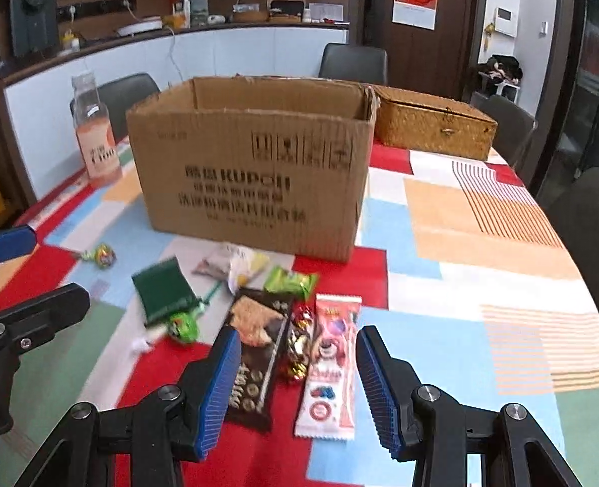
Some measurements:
Taking depth into account, the spot at <347, 53> and the spot at <379, 472> are 186.0 centimeters apart.
The spot at <347, 53> lies at roughly 153.0 centimeters from the camera.
The depth at the spot at <182, 309> is 24.1 centimeters.
In terms of distance to the camera, between the spot at <379, 472> and the spot at <383, 46> the larger belongs to the spot at <383, 46>.
The spot at <151, 35> sits 115.6 centimeters from the camera.
The distance between the camera and the spot at <531, 187> comes out to 160.6 centimeters.
